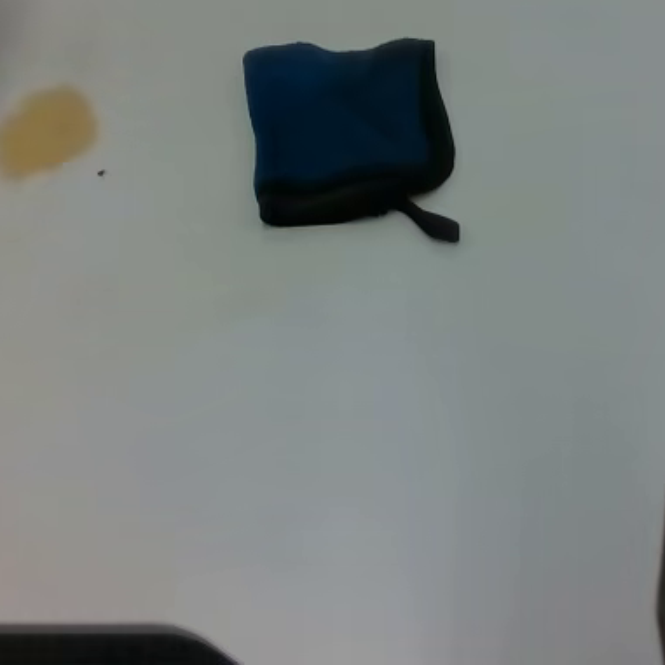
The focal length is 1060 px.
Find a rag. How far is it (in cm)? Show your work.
Position in the image: (348, 135)
Edge pixels: (255, 150), (452, 138)
Span in the image = √((452 − 255)² + (150 − 138)²) = 197 px
Real span ≈ 10.6 cm
Depth = focal length × real span ÷ span in the image = 1060 × 10.6 ÷ 197 = 57.0 cm
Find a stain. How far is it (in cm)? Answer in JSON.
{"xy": [46, 131], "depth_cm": 60.6}
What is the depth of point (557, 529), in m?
0.461
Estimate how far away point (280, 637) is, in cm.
44.4
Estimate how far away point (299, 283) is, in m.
0.539
